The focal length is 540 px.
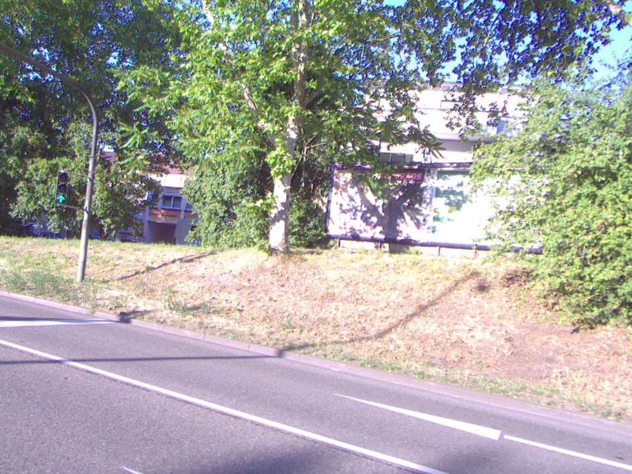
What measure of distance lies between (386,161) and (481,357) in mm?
10425

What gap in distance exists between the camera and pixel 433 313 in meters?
12.7

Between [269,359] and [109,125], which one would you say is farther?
[109,125]

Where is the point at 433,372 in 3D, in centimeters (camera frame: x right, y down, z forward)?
(188, 212, 898)

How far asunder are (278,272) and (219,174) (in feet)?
29.7

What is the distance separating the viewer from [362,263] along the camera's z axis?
15.9 metres

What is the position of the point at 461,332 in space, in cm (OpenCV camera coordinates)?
(304, 195, 1185)

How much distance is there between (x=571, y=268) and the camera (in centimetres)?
1071

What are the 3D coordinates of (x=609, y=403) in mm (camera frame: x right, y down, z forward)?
(4124, 2291, 8226)

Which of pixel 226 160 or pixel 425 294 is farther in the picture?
pixel 226 160

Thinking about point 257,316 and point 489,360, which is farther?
point 257,316

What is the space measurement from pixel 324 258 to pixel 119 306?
21.7 feet

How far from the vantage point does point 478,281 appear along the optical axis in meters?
14.2

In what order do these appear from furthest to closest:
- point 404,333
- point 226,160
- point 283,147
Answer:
point 226,160 > point 283,147 > point 404,333

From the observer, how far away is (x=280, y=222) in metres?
15.7

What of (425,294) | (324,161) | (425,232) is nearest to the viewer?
(425,294)

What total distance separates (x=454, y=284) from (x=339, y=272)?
9.80 feet

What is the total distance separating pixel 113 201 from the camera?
25718 mm

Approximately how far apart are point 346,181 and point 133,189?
13.0 metres

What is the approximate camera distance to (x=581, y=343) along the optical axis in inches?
437

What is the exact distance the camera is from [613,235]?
9.68 meters

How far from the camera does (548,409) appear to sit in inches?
305

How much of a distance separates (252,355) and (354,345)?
235 cm
